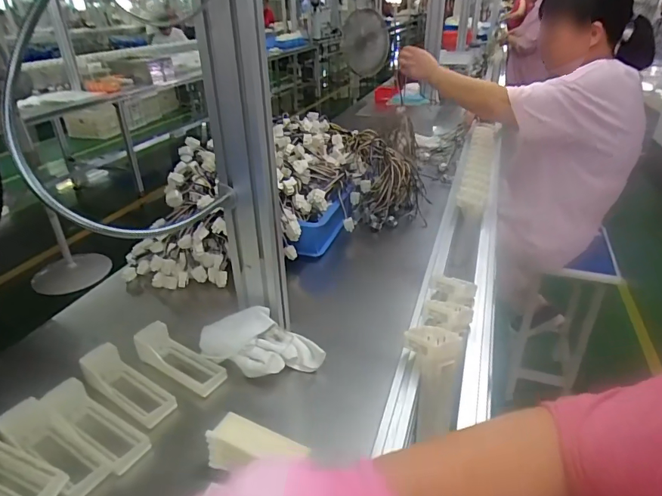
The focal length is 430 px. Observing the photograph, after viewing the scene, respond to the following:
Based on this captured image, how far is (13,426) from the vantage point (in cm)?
57.8

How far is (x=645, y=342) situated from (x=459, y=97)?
1.128 metres

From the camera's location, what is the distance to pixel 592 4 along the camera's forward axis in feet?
3.476

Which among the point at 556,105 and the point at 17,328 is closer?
the point at 556,105

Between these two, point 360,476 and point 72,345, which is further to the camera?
point 72,345

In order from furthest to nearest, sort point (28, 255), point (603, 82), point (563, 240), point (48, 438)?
point (28, 255)
point (563, 240)
point (603, 82)
point (48, 438)

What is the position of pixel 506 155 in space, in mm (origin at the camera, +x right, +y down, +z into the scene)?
(455, -240, 1115)

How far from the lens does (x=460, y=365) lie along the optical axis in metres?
0.521

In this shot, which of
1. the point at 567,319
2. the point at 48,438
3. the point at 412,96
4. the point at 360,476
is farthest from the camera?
the point at 412,96

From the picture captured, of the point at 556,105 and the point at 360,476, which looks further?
the point at 556,105

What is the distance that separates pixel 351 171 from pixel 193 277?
498 millimetres

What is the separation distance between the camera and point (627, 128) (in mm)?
1087

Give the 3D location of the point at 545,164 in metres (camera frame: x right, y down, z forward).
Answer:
(0.566, -0.221, 1.138)

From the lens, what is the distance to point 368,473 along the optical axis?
0.966 feet

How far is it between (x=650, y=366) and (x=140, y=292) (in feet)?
5.466

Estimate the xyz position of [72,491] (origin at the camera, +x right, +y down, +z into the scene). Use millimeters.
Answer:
(-311, 292, 518)

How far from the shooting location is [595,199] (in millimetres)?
1224

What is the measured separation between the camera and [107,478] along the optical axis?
21.38 inches

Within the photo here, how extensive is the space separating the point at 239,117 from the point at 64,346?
0.602 meters

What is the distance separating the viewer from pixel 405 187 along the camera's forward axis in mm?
1204

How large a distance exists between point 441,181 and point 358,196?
43.3 cm

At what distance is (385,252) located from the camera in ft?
3.809

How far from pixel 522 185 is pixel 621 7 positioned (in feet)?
1.576
